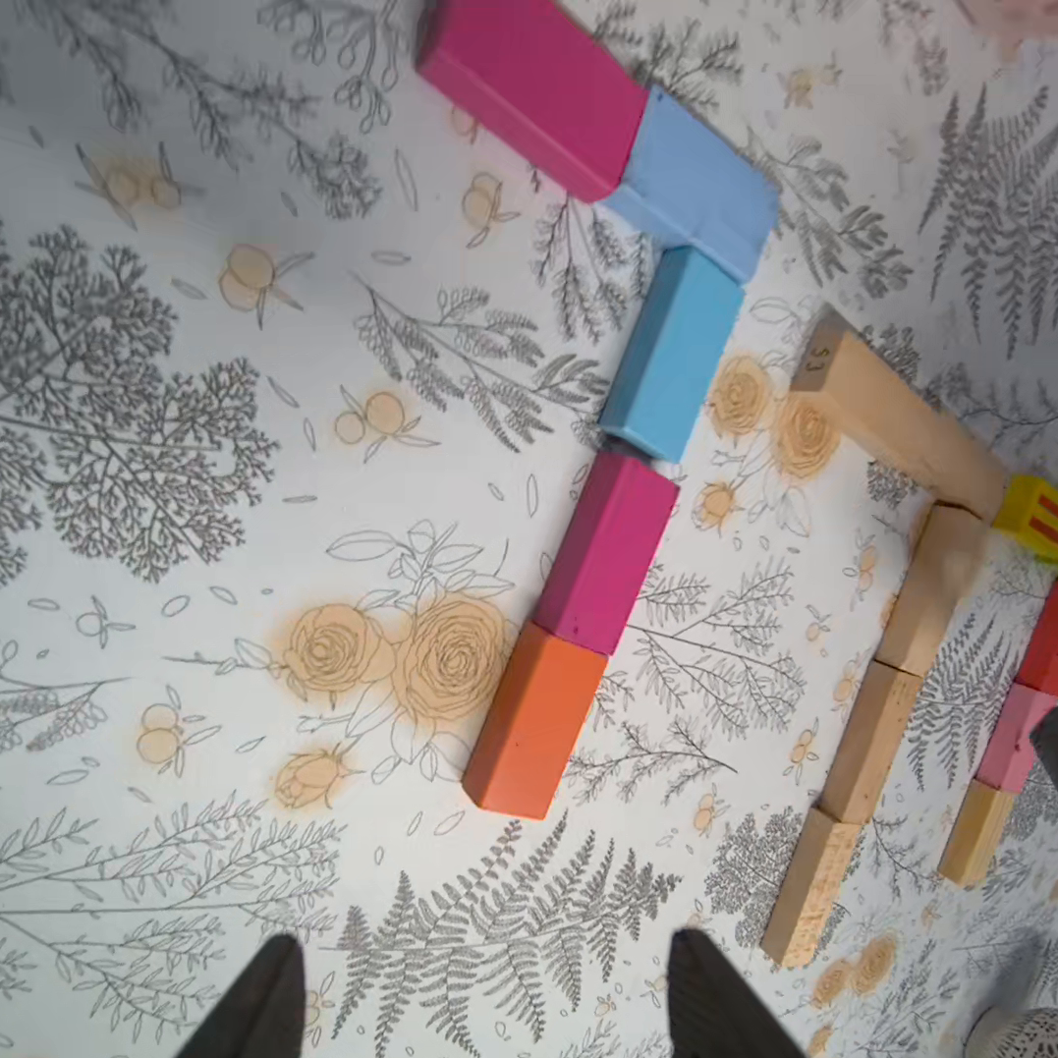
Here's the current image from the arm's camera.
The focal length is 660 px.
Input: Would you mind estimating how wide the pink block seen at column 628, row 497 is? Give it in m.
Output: 0.03 meters
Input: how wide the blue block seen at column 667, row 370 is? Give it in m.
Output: 0.03 meters
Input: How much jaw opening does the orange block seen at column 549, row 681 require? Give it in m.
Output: 0.03 meters
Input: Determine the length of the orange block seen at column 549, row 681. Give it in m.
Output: 0.06 meters
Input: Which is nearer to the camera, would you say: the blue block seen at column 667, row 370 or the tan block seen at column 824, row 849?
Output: the blue block
